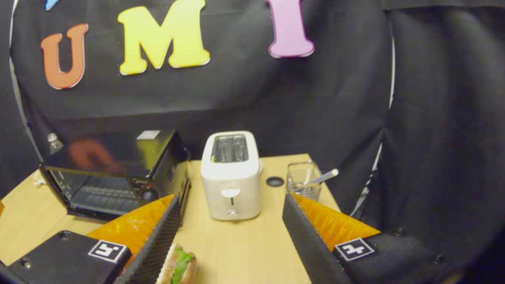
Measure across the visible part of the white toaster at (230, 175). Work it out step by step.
Real size ≈ 12.1 cm
Edges: (201, 175), (259, 175)
Size in the image = 259 - 201 = 58 px
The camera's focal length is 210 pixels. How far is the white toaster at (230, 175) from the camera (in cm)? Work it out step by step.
Depth = focal length * real size / size in the image = 210 * 12.1 / 58 = 43.8 cm
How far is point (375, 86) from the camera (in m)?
0.690
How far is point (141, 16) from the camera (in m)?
0.695
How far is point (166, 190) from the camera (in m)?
0.390
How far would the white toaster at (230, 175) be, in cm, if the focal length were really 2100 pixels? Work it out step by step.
Depth = focal length * real size / size in the image = 2100 * 12.1 / 58 = 438.1 cm
